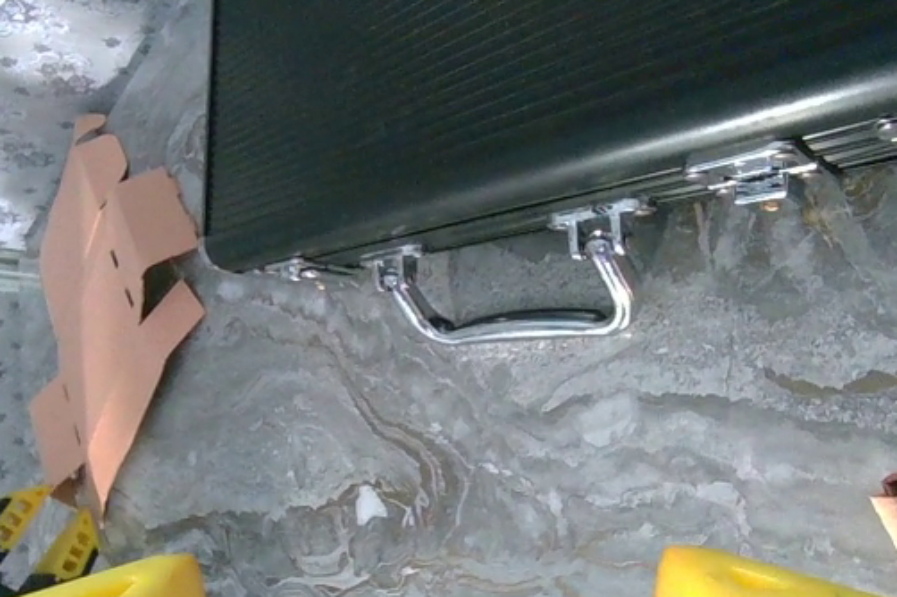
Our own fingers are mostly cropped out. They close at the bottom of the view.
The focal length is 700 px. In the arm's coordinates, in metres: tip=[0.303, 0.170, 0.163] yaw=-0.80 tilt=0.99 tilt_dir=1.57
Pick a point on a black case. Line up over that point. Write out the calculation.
Black case: at (449, 68)
Where the gripper would land: (823, 506)
Error right in the picture ≈ -0.067 m
Error up in the picture ≈ 0.133 m
Picture right, in the arm's axes = (cos(yaw), sin(yaw)) = (cos(-0.80), sin(-0.80)) = (0.697, -0.717)
Picture up, in the arm's axes = (-sin(yaw), cos(yaw)) = (0.717, 0.697)
Move = error right · picture right + error up · picture up = -0.067 · (0.697, -0.717) + 0.133 · (0.717, 0.697) = (0.049, 0.141) m
Target = tip + move = (0.303, 0.170) + (0.049, 0.141) = (0.352, 0.311) m
Distance to move = √(0.049² + 0.141²) = 0.149 m
Lined up before moving (within 0.02 m)? 0.149 ≥ 0.02, so no
